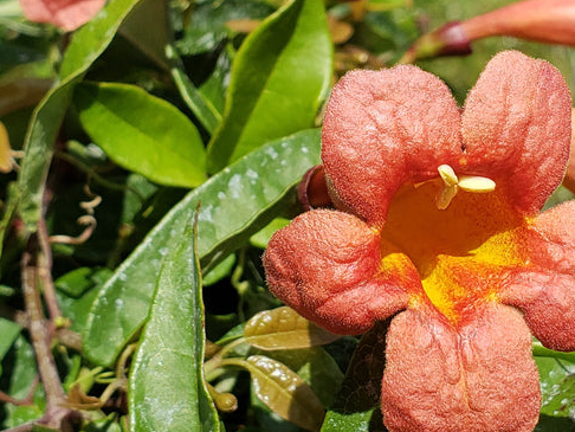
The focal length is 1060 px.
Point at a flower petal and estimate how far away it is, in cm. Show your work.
Position in the image: (462, 386)
Edge pixels: (387, 343), (534, 427)
Apparent size = √((534 - 387)² + (427 - 343)²) = 169 px
Actual size ≈ 1.8 cm
Distance = focal length · actual size / apparent size = 1060 · 1.8 / 169 = 11.3 cm
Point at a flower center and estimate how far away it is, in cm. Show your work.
Position in the image: (453, 239)
Edge pixels: (388, 211), (522, 268)
Apparent size = √((522 - 388)² + (268 - 211)²) = 146 px
Actual size ≈ 1.9 cm
Distance = focal length · actual size / apparent size = 1060 · 1.9 / 146 = 13.8 cm
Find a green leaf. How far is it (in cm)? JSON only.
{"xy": [172, 403], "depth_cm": 12.1}
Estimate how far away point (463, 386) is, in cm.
11.2
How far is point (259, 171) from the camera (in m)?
0.142
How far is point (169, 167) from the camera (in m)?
0.154
